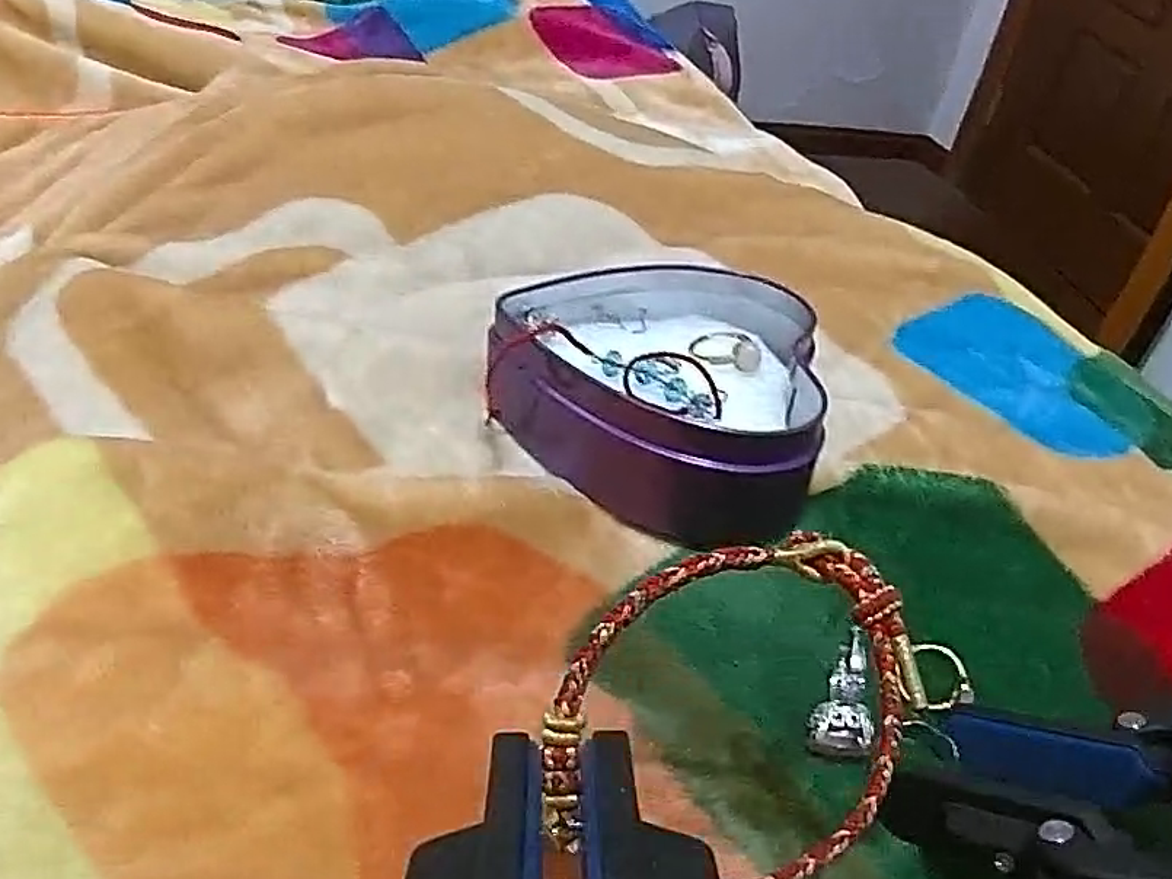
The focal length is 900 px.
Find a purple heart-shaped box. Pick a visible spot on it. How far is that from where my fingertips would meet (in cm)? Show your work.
Where the fingertips would meet: at (566, 769), depth ≈ 13.1 cm
Purple heart-shaped box: at (690, 482), depth ≈ 22.1 cm
Ahead = object depth − fingertip depth = 22.1 − 13.1 = 9.0 cm
Right of the fingertips ≈ 3.1 cm
Down from the fingertips ≈ -4.8 cm
Total distance = √(ahead² + right² + down²) = √(9.0² + 3.1² + (-4.8)²) = 10.7 cm
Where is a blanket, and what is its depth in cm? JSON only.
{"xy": [124, 579], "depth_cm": 16.3}
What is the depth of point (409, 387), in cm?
26.2
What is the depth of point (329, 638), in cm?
17.7
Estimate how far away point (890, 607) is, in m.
0.14
